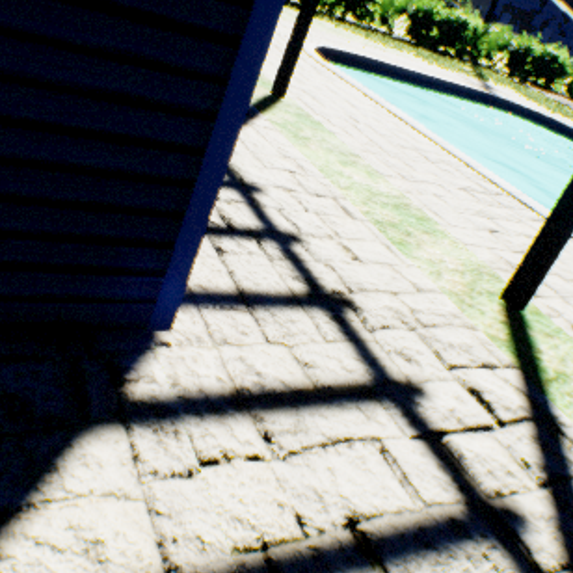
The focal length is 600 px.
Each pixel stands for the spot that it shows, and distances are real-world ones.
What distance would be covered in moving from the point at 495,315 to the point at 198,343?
8.68 feet

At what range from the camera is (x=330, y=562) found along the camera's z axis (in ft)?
7.89

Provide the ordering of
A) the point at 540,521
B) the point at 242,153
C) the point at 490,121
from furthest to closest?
the point at 490,121 → the point at 242,153 → the point at 540,521

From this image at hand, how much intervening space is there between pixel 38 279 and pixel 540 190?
18.9 meters

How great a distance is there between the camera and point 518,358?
4.32 meters

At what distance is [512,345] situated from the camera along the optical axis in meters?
4.45

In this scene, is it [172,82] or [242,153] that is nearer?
[172,82]

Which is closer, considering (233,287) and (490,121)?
(233,287)

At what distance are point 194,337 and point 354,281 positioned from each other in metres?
1.56

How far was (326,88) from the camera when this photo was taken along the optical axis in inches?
395

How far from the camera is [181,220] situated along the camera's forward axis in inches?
109

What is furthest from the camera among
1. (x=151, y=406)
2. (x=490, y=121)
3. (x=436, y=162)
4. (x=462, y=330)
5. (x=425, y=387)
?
(x=490, y=121)

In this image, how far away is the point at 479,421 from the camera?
11.5ft

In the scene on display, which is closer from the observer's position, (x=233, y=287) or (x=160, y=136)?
(x=160, y=136)

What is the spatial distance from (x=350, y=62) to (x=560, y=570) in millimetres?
14405

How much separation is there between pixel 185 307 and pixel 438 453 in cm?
152

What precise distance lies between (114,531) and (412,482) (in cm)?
138

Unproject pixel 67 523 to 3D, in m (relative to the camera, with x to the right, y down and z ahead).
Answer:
(-0.75, 0.79, 2.14)

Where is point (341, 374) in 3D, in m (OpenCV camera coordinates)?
(0.30, 0.46, 3.39)

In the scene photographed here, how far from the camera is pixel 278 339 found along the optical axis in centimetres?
344

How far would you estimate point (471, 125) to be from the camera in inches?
730

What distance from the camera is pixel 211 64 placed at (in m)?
2.35

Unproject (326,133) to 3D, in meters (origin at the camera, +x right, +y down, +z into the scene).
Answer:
(0.52, -2.03, 7.57)
